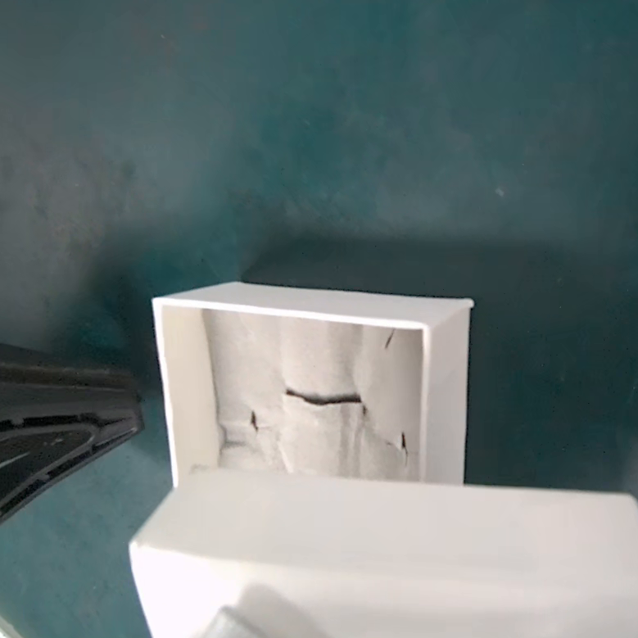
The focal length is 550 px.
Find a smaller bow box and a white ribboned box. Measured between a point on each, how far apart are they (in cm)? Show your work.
Smaller bow box: pixel (429, 594), depth ≈ 6.8 cm
White ribboned box: pixel (228, 331), depth ≈ 15.8 cm
Offset in the image plane ≈ 6.0 cm
Depth offset = 15.8 - 6.8 = 9.0 cm
Distance = √(offset in the image plane² + depth offset²) = √(6.0² + 9.0²) = 10.8 cm
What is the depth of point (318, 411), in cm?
15.3
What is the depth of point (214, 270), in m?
0.168
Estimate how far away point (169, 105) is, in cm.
16.2
